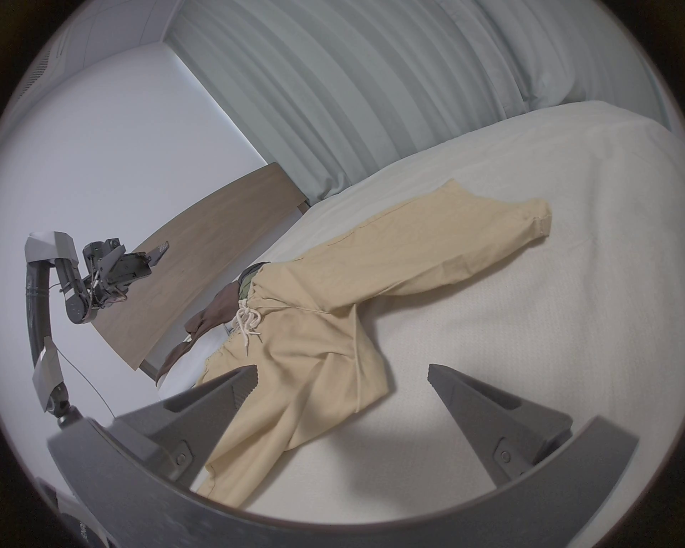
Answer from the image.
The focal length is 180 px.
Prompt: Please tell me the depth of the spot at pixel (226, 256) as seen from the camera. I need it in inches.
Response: 35.8

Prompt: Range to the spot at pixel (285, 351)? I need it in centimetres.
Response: 16.8

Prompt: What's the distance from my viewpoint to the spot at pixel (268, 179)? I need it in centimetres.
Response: 117.6

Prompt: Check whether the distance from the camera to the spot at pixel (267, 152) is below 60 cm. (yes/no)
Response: no

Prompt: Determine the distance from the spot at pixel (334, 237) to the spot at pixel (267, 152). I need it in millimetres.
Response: 1237

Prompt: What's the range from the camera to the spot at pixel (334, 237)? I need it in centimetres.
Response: 41.2

